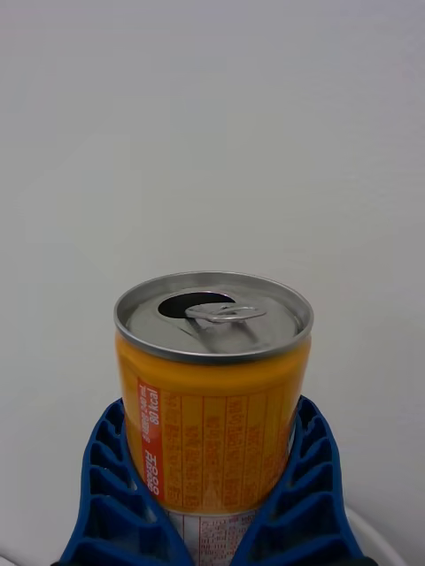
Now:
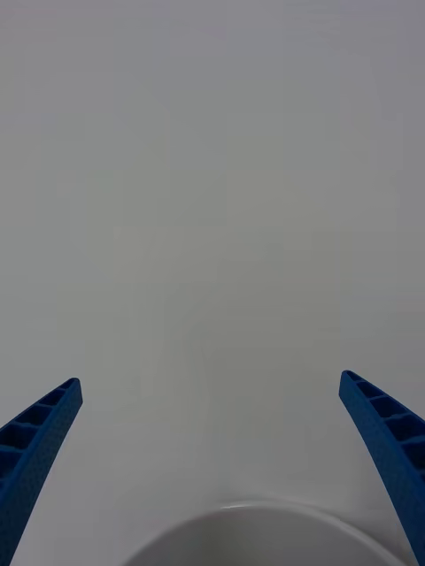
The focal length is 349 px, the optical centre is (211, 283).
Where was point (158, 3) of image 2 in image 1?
out of view
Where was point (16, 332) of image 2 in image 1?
out of view
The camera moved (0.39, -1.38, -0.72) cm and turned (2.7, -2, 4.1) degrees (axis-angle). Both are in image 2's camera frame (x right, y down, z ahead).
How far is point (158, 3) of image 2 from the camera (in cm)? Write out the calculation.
In image 1: out of view, so can't triangulate
Depth ≈ 27.8 cm
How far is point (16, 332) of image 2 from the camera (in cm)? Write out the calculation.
In image 1: out of view, so can't triangulate
Depth ≈ 34.8 cm
